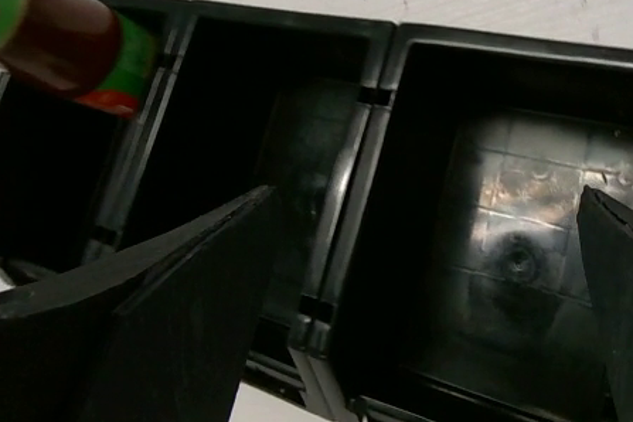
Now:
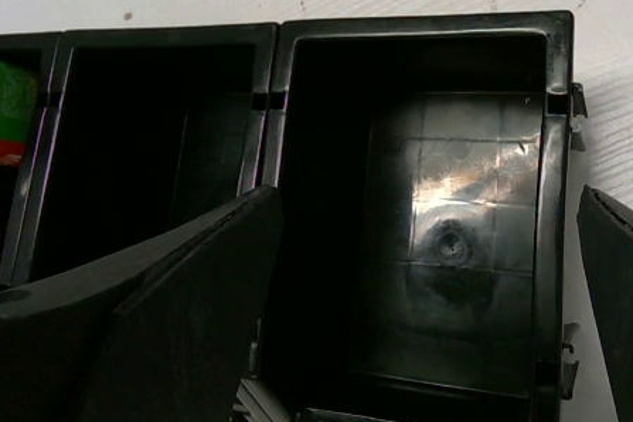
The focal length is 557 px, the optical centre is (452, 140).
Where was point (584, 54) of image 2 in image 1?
out of view
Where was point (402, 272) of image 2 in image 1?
[467, 280]
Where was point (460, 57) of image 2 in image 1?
[565, 82]
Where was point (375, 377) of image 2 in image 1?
[424, 377]
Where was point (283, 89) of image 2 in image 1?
[391, 87]
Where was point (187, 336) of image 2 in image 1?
on the gripper
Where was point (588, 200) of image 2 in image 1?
on the gripper
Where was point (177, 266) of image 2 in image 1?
on the gripper
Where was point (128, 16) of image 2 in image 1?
out of view
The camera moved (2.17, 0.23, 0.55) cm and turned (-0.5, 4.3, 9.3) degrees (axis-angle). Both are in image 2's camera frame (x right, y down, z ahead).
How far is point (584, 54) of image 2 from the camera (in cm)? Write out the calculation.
Same point in image 1: out of view, so can't triangulate
Estimated depth ≈ 27.4 cm
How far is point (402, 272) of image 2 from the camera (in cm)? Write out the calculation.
Same point in image 1: (467, 280)
Lens distortion: small
With the camera's turn undone = (467, 280) rotated by (0.5, -4.3, -9.3) degrees = (447, 274)
Parallax in x = 447 - 402 = 45 px
Pixels from centre = 447 - 452 = -5 px
Depth = (focal length * move right - pixels from centre * move ahead) / parallax = (557 * 2.17 - (-5) * 0.55) / 45 = (1208.69 - (-2.75)) / 45 = 1211.44 / 45 = 26.9 cm
